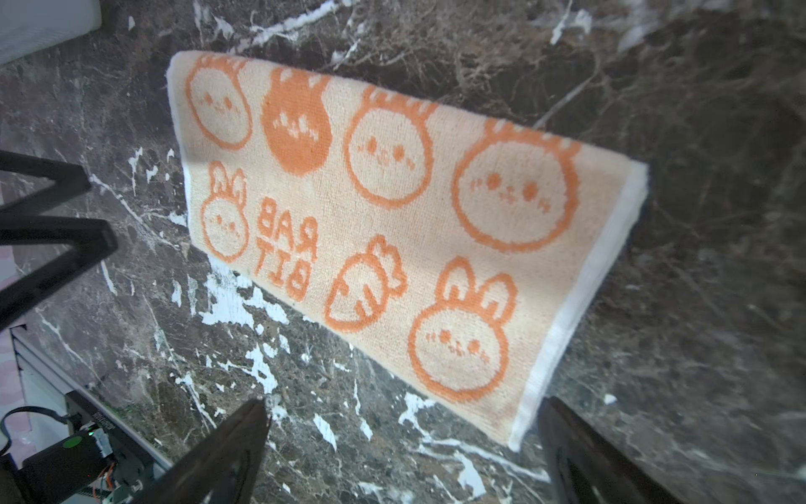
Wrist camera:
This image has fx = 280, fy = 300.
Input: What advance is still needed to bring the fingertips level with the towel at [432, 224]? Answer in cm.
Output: 6.9 centimeters
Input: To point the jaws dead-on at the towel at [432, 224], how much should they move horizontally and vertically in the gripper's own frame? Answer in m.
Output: Right by 0.017 meters, up by 0.036 meters
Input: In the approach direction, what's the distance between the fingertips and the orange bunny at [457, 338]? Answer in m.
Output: 0.050 meters
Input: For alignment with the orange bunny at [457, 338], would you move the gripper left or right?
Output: Right
